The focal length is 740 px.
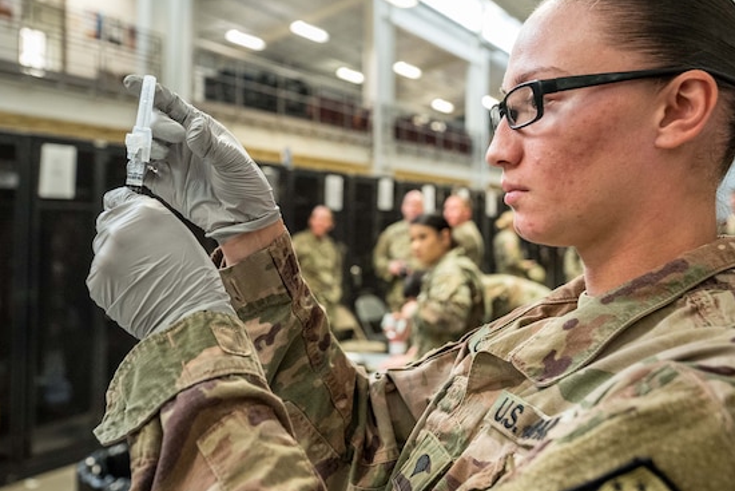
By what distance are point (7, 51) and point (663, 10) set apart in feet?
26.5

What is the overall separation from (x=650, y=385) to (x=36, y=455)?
4.40 m

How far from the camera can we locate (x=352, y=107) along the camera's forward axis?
10.6 meters

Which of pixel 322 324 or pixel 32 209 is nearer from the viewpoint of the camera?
pixel 322 324

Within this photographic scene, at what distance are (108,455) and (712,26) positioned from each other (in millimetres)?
2369

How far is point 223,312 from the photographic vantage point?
2.73 feet

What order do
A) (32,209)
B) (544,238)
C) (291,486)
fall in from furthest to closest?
(32,209)
(544,238)
(291,486)

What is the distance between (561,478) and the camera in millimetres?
563

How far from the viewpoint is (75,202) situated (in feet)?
14.5

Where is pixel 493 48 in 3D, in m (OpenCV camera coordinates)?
(1.63, -2.53, 9.47)

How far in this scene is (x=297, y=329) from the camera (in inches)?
43.0

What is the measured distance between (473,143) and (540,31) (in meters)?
14.2

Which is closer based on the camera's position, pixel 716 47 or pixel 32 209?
pixel 716 47

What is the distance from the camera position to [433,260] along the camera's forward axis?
13.9 feet

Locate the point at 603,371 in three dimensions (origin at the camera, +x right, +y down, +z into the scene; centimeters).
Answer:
(24, 13, 74)

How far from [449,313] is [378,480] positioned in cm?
240

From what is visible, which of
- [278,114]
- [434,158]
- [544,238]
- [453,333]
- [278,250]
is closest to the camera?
[544,238]

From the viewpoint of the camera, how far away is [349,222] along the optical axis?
7.08 m

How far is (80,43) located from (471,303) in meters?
5.97

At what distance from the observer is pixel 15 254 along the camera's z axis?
418 centimetres

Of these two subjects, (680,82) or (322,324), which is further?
(322,324)

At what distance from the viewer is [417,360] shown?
1.13 metres

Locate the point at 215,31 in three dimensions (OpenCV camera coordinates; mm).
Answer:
(-1938, -2746, 9654)
